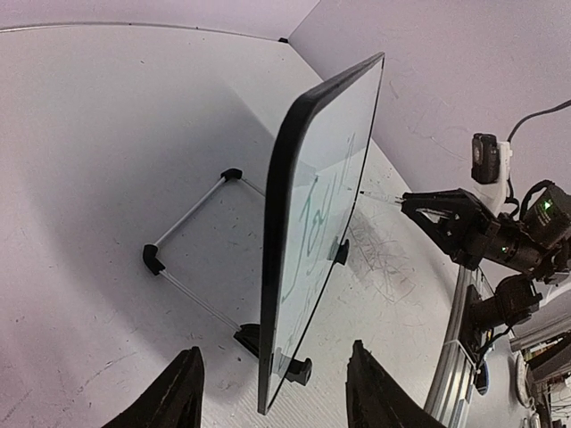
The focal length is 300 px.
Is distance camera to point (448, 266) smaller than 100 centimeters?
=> Yes
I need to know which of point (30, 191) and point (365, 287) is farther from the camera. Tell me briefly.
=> The more distant is point (365, 287).
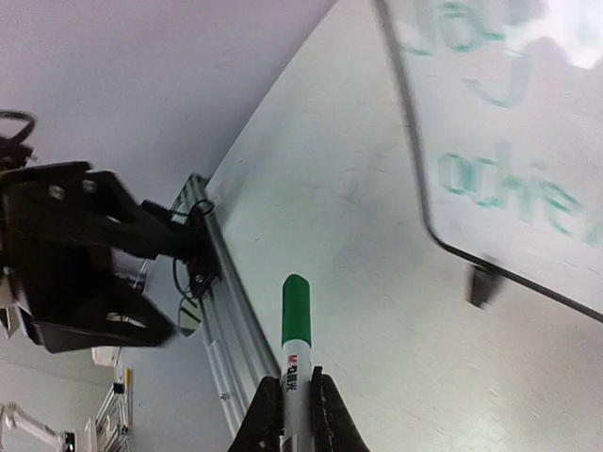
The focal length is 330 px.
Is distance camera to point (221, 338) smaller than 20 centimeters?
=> No
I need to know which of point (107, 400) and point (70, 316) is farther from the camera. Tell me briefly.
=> The more distant is point (107, 400).
